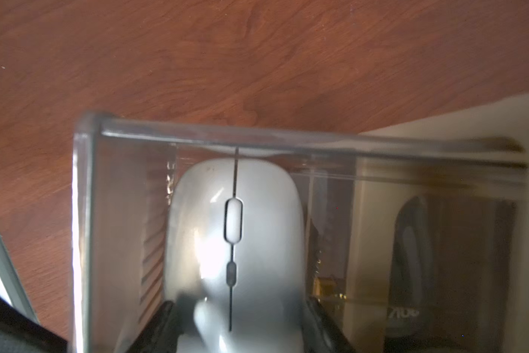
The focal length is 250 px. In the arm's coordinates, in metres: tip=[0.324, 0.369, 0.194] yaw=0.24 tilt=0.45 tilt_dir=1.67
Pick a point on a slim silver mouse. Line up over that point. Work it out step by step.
Slim silver mouse: pixel (218, 255)
Spot straight below the gripper: (245, 316)
Offset right in the picture ~ -0.011 m
Offset up in the picture ~ 0.023 m
Picture right, in the arm's axes = (cos(yaw), sin(yaw)) = (cos(0.24), sin(0.24)) = (0.971, 0.238)
Picture up, in the arm's axes = (-sin(yaw), cos(yaw)) = (-0.238, 0.971)
Move = offset right * picture right + offset up * picture up = -0.011 * (0.971, 0.238) + 0.023 * (-0.238, 0.971) = (-0.016, 0.020) m
New position = tip + move = (0.324, 0.369) + (-0.016, 0.020) = (0.308, 0.389) m
Distance to move = sqrt((-0.016)**2 + 0.020**2) = 0.026 m
Lined up before moving (within 0.02 m)? 0.026 >= 0.02, so no
